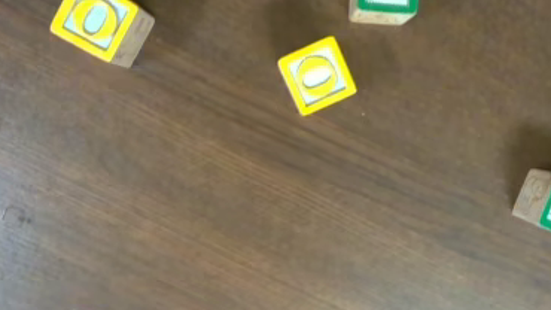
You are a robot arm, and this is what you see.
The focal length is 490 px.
Which direction, left or right, must x grow across the image so that the yellow cube @ (314, 70) gets a smaller x than the block @ (100, 23)?
left
If this photo were rotated 180 degrees, would the block @ (100, 23) end up right of centre?
yes
